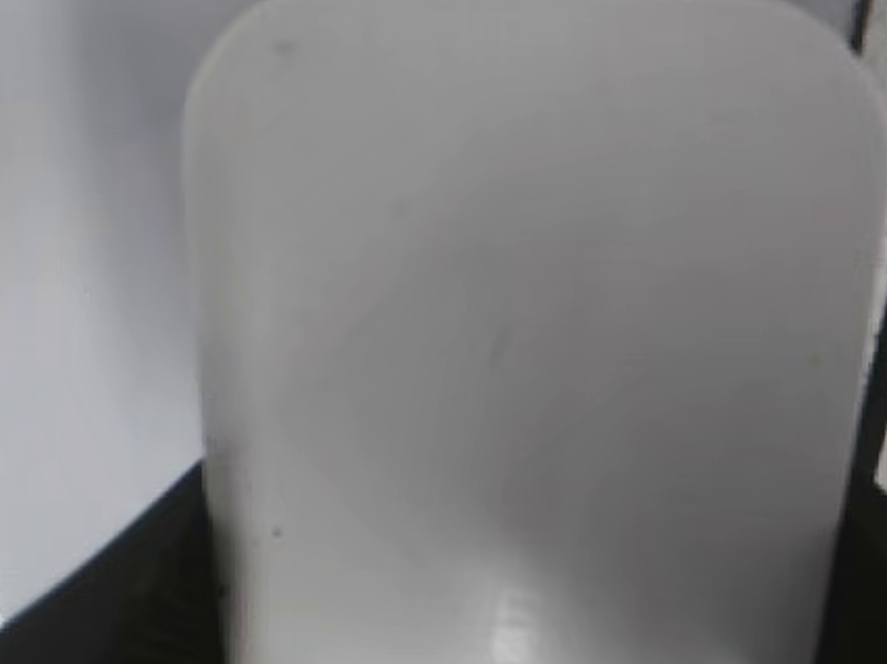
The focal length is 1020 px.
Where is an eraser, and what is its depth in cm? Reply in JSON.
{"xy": [540, 209], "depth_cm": 8.7}
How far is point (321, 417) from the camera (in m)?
0.092
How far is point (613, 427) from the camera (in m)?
0.092
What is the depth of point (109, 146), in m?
0.122
